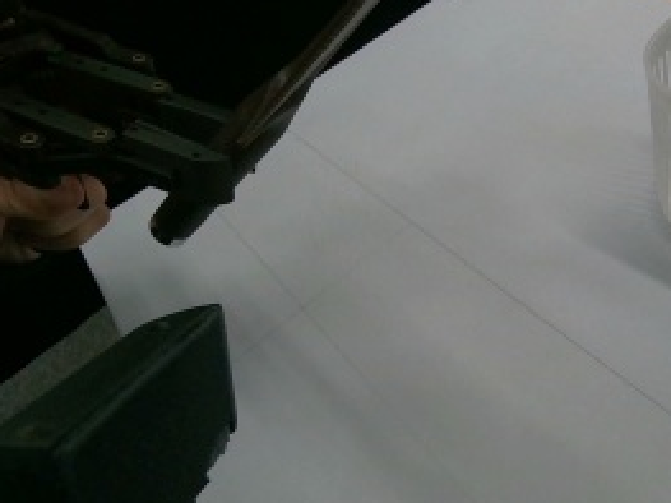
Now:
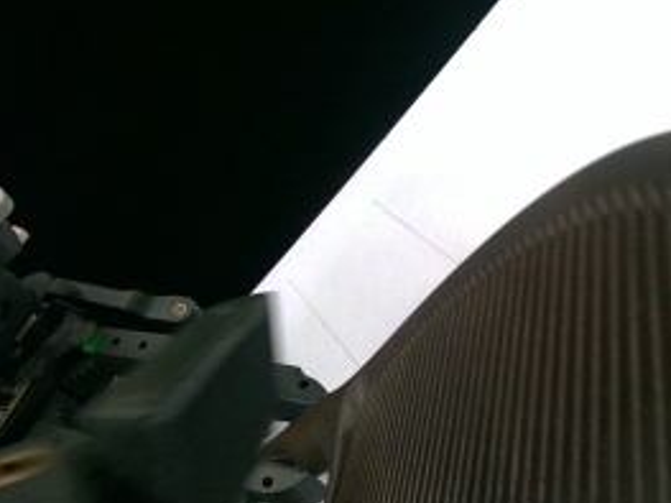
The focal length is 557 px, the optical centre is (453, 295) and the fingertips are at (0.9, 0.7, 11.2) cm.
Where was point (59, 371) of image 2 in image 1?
[24, 67]
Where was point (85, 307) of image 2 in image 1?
[56, 34]
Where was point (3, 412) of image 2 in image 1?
out of view
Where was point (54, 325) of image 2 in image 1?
[30, 31]
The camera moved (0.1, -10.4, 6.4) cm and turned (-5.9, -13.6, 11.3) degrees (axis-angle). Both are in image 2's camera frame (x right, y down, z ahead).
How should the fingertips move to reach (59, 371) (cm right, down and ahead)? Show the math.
Match in image 1: (24, 67)
Lens distortion: small
Corrected for the turn = (24, 67) rotated by (5.9, 13.6, -11.3) degrees = (158, 105)
Parallax in y = 105 - 371 = -266 px
Pixels from centre = 105 - 295 = -190 px
Depth = (focal length * move down - pixels from centre * move ahead) / parallax = (557 * (-10.4) - (-190) * 6.4) / (-266) = (-5792.8 - (-1216)) / (-266) = -4576.8 / (-266) = 17.2 cm
Right of the camera = (x - centre x) * depth / focal length = (59 - 453) * 17.2 / 557 = -12.2 cm
Down from the camera = (y - centre y) * depth / focal length = (371 - 295) * 17.2 / 557 = 2.3 cm
From the fingertips = (right, down, depth) - fingertips = (-12.2, 2.3, 17.2) - (0.9, 0.7, 11.2) = (-13.1, 1.6, 6.0) cm
Would closing now pinch that exact spot? no
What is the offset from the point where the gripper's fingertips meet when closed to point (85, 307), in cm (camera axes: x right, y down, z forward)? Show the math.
Match in image 1: (56, 34)
Lens distortion: small
Corrected for the turn = (56, 34) rotated by (5.9, 13.6, -11.3) degrees = (174, 67)
Parallax in y = 67 - 307 = -240 px
Pixels from centre = 67 - 295 = -228 px
Depth = (focal length * move down - pixels from centre * move ahead) / parallax = (557 * (-10.4) - (-228) * 6.4) / (-240) = (-5792.8 - (-1459.2)) / (-240) = -4333.6 / (-240) = 18.1 cm
Right of the camera = (x - centre x) * depth / focal length = (85 - 453) * 18.1 / 557 = -12.0 cm
Down from the camera = (y - centre y) * depth / focal length = (307 - 295) * 18.1 / 557 = 0.4 cm
From the fingertips = (right, down, depth) - fingertips = (-12.0, 0.4, 18.1) - (0.9, 0.7, 11.2) = (-12.9, -0.3, 6.9) cm
Would closing now pinch that exact spot? no
